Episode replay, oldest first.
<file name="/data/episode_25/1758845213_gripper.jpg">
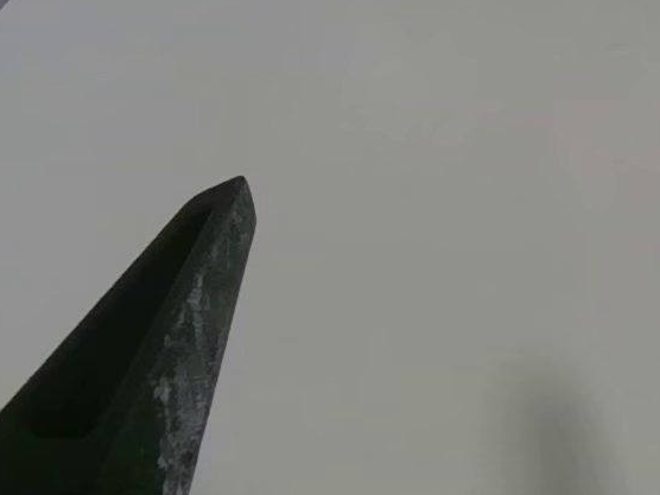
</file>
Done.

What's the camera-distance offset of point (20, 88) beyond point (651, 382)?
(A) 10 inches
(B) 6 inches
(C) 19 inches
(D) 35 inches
(B) 6 inches
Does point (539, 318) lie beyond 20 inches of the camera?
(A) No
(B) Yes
(A) No
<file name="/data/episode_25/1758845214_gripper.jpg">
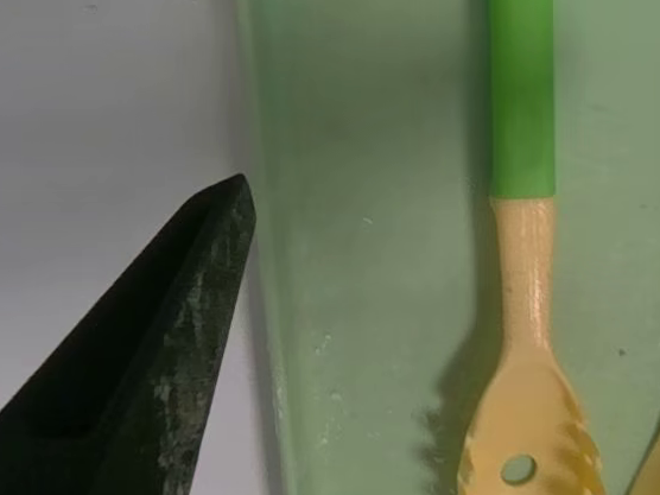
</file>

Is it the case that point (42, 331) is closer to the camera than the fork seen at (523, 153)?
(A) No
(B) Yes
(A) No
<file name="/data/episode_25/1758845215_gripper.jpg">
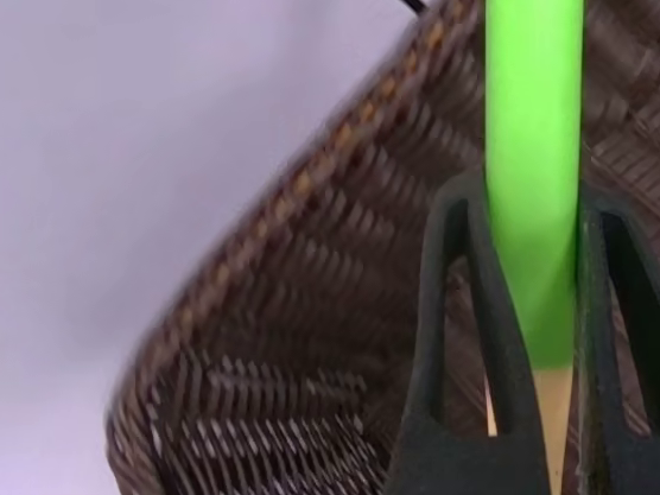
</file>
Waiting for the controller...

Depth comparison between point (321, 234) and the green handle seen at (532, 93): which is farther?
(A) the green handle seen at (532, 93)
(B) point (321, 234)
(B) point (321, 234)
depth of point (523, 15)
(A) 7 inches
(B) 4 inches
(B) 4 inches
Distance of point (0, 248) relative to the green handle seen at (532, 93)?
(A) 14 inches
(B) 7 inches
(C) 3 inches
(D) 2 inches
(B) 7 inches
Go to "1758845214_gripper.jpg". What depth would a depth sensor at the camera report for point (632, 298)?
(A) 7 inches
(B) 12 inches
(A) 7 inches
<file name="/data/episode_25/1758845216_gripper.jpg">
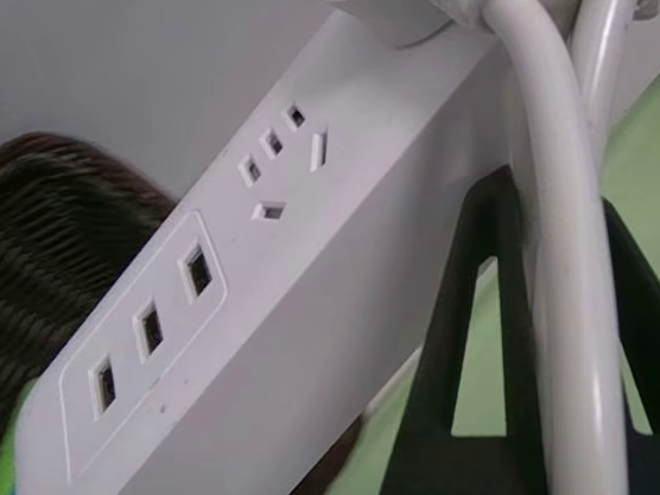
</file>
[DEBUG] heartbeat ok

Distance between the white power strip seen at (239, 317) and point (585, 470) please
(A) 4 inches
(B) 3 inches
(A) 4 inches
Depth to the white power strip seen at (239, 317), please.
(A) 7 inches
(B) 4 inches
(A) 7 inches
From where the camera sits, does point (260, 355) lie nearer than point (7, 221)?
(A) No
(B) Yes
(B) Yes
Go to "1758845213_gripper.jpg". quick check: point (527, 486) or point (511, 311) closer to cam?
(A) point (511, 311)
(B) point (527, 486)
(B) point (527, 486)
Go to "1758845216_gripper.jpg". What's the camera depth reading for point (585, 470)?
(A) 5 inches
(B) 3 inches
(B) 3 inches
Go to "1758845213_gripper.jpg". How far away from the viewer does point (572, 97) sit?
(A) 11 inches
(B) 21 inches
(A) 11 inches
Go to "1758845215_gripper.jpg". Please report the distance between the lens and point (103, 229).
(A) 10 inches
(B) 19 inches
(A) 10 inches
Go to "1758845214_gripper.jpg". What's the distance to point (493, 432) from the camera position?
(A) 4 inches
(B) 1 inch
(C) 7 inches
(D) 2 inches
(C) 7 inches
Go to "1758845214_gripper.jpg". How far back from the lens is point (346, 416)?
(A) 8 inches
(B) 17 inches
(A) 8 inches
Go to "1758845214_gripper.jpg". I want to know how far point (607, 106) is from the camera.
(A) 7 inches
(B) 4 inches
(A) 7 inches
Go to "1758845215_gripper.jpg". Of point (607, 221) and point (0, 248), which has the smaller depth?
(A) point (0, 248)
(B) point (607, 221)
(B) point (607, 221)
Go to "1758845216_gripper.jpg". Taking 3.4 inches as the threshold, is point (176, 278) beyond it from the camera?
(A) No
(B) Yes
(B) Yes
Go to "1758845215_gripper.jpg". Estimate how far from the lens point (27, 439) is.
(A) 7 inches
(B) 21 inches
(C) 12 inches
(C) 12 inches
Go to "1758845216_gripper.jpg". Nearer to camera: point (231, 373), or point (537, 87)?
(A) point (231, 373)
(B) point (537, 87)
(B) point (537, 87)
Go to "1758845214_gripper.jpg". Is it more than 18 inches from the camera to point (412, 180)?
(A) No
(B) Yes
(A) No
